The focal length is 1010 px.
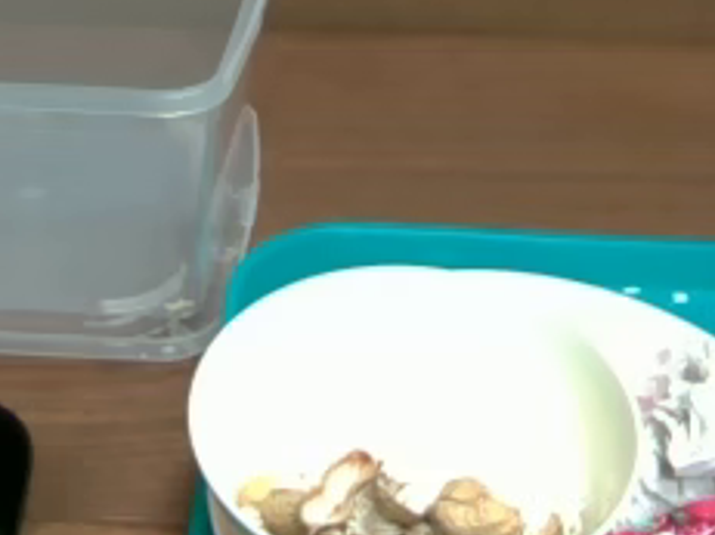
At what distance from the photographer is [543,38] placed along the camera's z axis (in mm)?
608

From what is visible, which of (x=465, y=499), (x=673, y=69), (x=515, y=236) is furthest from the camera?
(x=673, y=69)

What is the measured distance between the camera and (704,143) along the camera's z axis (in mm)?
511

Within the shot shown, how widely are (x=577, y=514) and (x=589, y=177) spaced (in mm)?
223

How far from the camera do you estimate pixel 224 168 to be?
1.278ft

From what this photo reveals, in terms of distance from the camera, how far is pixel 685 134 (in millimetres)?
519

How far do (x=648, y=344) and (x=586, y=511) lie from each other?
79 mm

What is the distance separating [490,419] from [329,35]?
331mm

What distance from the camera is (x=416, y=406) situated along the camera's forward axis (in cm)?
33.4

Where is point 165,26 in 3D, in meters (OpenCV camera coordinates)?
(-0.088, -0.111, 0.448)

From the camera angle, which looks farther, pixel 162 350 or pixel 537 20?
pixel 537 20

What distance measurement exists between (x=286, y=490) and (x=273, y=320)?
5.1cm

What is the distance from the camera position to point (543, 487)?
30.4 cm

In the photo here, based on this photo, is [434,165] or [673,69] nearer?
[434,165]

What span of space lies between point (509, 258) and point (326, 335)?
4.52 inches

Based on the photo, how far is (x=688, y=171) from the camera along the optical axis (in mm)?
490

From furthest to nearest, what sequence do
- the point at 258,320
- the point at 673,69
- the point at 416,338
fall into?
the point at 673,69, the point at 416,338, the point at 258,320

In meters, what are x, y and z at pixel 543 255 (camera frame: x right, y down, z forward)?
(0.073, -0.006, 0.407)

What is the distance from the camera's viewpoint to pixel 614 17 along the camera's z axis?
60.3 cm

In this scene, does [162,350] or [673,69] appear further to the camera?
[673,69]

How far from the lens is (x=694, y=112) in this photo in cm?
53.9

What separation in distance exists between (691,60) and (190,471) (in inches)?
16.35

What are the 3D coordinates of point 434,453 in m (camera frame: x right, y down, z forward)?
(0.023, 0.056, 0.319)
